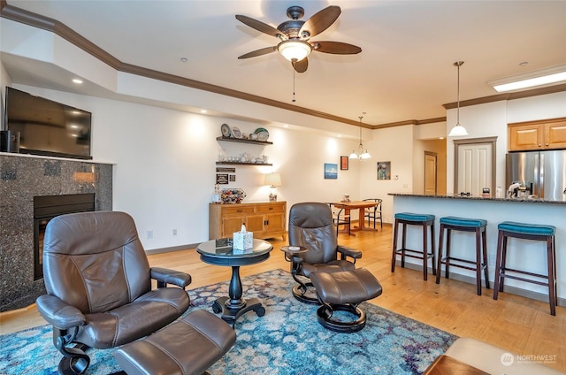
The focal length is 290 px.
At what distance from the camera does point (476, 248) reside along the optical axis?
3406mm

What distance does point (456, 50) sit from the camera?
355cm

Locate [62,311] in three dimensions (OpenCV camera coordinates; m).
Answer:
(-1.19, 0.67, 1.56)

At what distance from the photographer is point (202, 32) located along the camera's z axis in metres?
3.15

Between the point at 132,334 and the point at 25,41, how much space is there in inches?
121

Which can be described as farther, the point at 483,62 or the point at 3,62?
the point at 483,62

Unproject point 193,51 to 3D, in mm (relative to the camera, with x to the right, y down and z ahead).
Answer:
(-1130, -1709, 3631)

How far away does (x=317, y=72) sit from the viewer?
4312mm

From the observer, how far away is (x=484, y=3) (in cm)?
261

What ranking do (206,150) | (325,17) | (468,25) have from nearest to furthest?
(325,17)
(468,25)
(206,150)

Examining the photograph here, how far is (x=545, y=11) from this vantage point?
272cm

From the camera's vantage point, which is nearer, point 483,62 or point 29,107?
point 29,107

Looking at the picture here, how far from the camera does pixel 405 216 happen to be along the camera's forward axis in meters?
3.92

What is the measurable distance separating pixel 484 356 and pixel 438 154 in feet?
28.0

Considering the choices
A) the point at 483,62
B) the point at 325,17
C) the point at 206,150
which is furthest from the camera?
the point at 206,150

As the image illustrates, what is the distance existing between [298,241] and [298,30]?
7.00 feet

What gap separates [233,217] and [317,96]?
2789 millimetres

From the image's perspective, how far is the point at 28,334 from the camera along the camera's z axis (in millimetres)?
2309

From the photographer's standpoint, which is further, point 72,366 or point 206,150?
point 206,150

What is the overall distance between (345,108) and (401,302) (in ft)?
14.8

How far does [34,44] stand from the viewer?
2.90m

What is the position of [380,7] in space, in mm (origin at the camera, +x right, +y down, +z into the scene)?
(912, -1680, 2691)

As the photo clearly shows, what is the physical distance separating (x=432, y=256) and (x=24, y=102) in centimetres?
516
